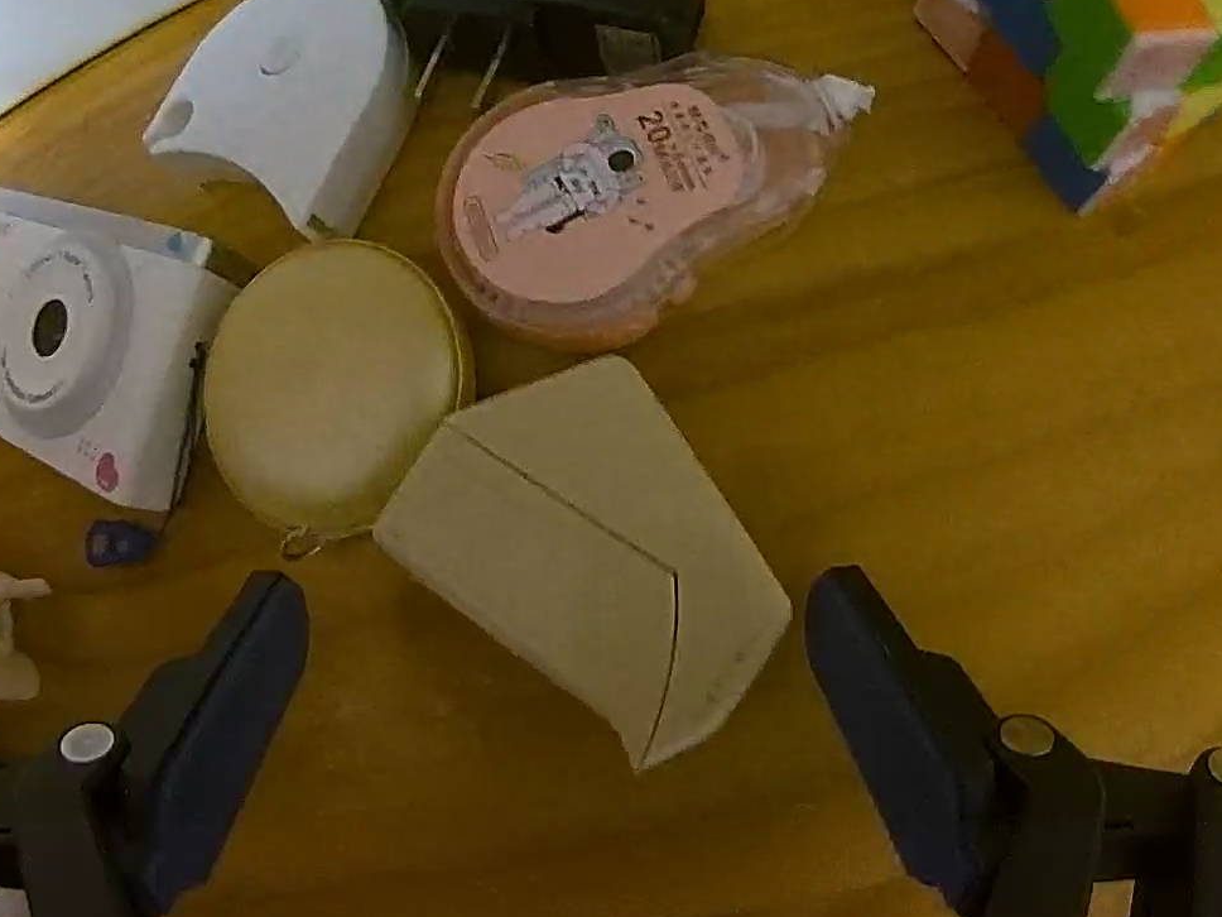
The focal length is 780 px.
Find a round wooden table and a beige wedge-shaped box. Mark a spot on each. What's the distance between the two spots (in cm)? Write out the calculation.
Round wooden table: pixel (1115, 489), depth ≈ 11.5 cm
Beige wedge-shaped box: pixel (585, 553), depth ≈ 11.1 cm
Difference in the image plane ≈ 9.8 cm
Depth difference = 11.5 − 11.1 = 0.4 cm
Straight-line distance = √(difference in the image plane² + depth difference²) = √(9.8² + 0.4²) = 9.8 cm
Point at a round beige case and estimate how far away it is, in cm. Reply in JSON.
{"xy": [332, 399], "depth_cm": 13.1}
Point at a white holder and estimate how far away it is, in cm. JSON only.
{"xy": [308, 71], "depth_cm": 14.3}
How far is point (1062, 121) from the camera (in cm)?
11.0
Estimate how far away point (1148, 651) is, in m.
0.107
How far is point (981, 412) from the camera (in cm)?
12.3
